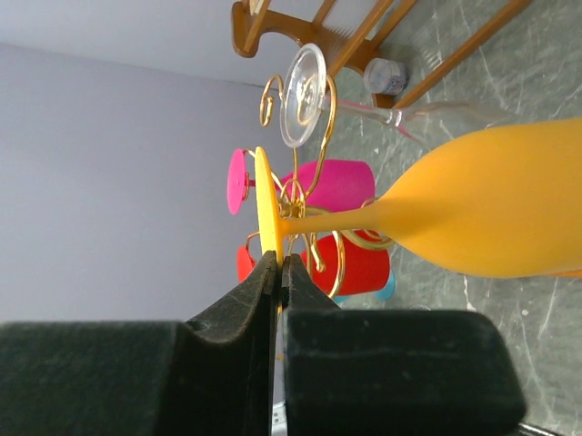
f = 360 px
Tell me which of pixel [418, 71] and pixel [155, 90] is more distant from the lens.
pixel [155, 90]
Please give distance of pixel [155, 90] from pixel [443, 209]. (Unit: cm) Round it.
91
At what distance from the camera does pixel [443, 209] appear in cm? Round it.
16
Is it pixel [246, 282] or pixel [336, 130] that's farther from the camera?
pixel [336, 130]
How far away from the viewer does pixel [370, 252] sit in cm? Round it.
42
